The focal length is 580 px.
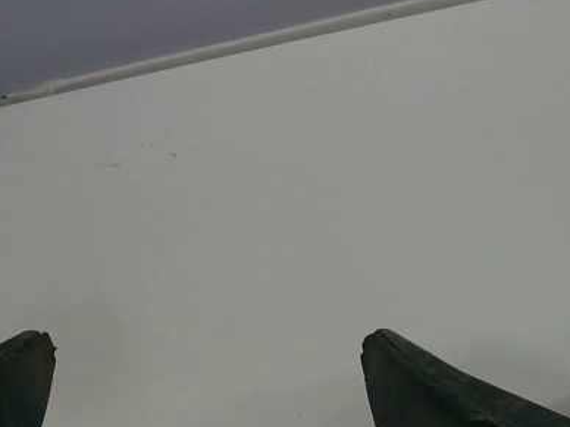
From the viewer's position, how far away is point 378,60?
1.778ft

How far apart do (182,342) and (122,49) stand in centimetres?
38.6

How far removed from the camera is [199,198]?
0.435m

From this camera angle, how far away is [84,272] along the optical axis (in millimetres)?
392

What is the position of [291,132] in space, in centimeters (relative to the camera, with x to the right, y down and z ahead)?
(0.4, -6.5, 48.1)

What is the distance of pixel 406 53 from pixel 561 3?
0.156 m

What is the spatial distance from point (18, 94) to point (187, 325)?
0.397 metres

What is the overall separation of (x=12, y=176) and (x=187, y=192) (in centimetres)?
16.5

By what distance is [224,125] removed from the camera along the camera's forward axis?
1.635ft

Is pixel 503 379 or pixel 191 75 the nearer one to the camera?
pixel 503 379

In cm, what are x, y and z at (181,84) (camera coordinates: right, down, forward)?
(-9.9, -12.2, 55.3)

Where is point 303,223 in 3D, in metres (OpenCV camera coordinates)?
(0.012, 0.008, 0.405)

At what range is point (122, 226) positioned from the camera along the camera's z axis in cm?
42.2

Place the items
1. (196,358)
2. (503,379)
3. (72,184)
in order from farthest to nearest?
1. (72,184)
2. (196,358)
3. (503,379)

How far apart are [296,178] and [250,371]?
167 mm

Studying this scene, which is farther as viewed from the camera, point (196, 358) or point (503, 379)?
point (196, 358)

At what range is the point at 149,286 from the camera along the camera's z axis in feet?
1.238

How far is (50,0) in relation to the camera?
56.6 cm

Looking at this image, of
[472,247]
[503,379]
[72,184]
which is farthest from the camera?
[72,184]

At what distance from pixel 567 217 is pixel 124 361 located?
0.966 ft

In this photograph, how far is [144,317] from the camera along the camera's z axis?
0.359m

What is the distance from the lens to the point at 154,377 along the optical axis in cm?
32.6

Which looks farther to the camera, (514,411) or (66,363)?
(66,363)
